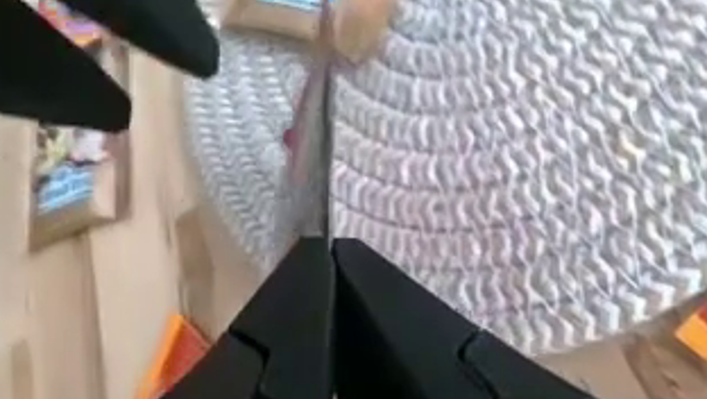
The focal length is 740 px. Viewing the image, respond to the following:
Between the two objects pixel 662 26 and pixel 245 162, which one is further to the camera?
pixel 245 162

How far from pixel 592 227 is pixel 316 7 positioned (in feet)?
0.313

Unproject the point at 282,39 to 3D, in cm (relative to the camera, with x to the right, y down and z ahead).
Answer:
(-2.1, -4.7, 21.3)

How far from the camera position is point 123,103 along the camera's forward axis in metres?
0.180

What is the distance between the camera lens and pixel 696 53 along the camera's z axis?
15.2 centimetres

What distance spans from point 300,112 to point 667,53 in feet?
0.307

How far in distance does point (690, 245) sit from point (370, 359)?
95 millimetres

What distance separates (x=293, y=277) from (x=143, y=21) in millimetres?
78

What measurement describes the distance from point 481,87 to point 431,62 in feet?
0.052

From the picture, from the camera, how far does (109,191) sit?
25.9cm

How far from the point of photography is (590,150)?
16.1 centimetres

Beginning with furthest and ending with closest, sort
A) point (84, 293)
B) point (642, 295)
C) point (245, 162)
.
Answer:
point (84, 293) > point (245, 162) > point (642, 295)

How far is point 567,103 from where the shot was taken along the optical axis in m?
0.165

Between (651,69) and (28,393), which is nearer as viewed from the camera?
(651,69)

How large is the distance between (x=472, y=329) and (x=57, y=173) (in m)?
0.238

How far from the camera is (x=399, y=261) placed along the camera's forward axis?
181 millimetres

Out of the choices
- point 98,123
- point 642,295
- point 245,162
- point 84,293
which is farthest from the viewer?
point 84,293

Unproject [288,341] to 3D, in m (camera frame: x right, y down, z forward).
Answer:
(-0.006, 0.014, 0.072)

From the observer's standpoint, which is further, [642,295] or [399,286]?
[642,295]

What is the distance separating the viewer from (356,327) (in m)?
0.084

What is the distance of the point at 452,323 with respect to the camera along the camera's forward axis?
0.078 metres

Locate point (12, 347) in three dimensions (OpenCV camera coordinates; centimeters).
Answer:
(-13.4, 5.9, 28.0)

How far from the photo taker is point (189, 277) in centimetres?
23.0
